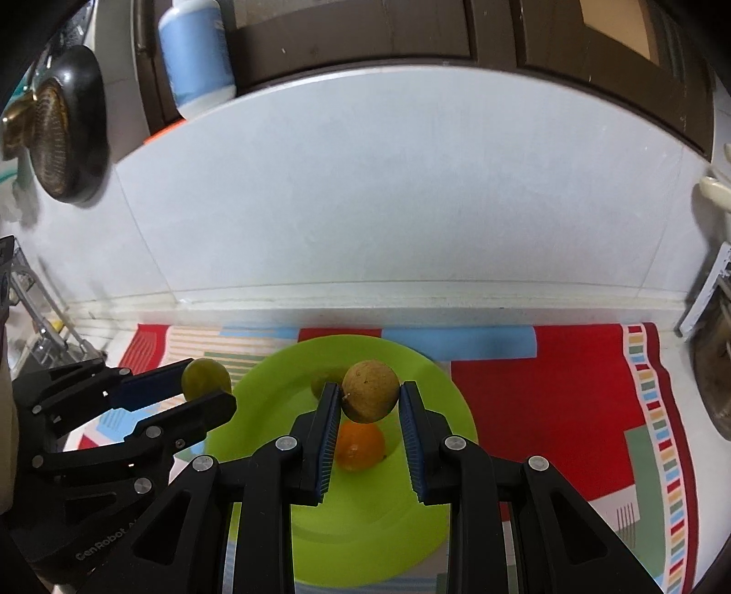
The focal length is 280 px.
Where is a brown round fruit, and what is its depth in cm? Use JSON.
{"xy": [369, 382], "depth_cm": 11.1}
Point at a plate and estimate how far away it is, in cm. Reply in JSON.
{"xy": [371, 528], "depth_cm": 15.4}
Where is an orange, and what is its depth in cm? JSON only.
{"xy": [361, 444], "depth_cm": 17.7}
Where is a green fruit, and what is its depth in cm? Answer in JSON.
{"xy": [204, 376], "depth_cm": 12.4}
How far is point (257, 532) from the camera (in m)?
0.043
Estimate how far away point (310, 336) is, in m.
0.283
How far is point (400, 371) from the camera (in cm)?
24.0
